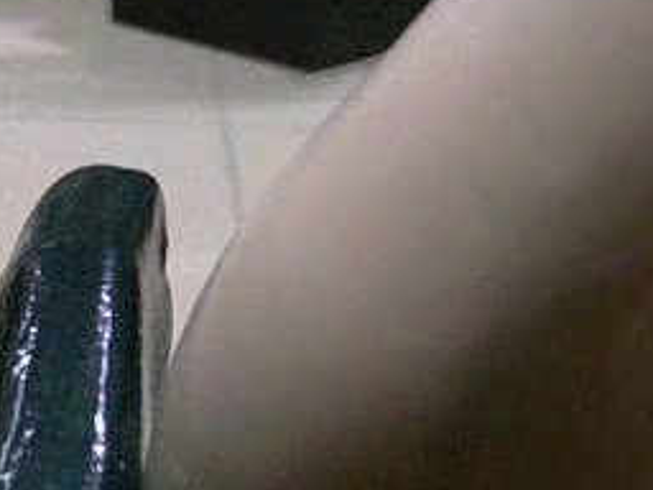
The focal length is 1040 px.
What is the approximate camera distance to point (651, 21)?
0.211ft

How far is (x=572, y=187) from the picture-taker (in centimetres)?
6.6

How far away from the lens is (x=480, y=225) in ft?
0.231

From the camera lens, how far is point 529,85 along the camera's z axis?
2.68 inches

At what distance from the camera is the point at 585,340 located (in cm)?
7.2

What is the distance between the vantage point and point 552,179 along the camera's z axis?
0.067 metres

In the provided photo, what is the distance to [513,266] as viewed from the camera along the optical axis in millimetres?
71

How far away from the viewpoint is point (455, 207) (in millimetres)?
71
